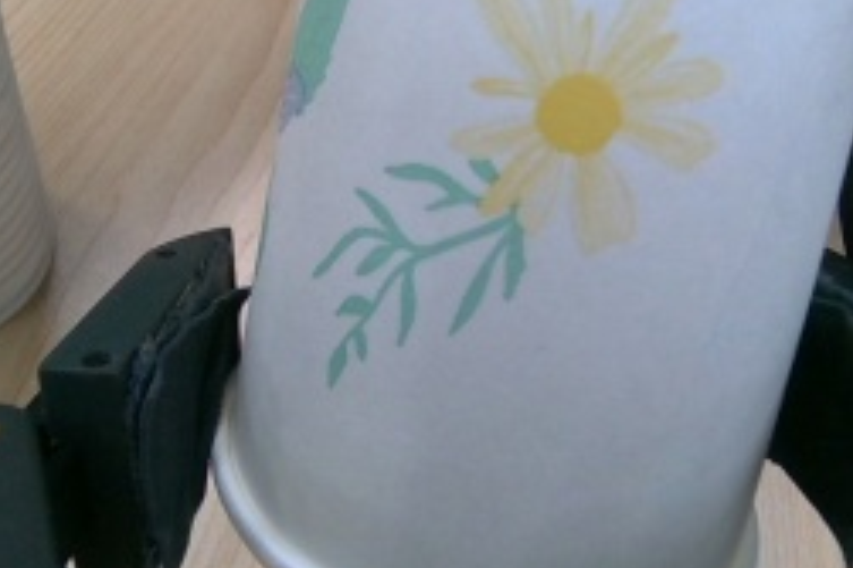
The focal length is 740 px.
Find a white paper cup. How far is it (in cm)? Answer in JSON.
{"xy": [586, 45], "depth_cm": 6.2}
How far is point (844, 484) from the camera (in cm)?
8.2
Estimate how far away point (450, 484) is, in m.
0.071
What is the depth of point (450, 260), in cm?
6.7
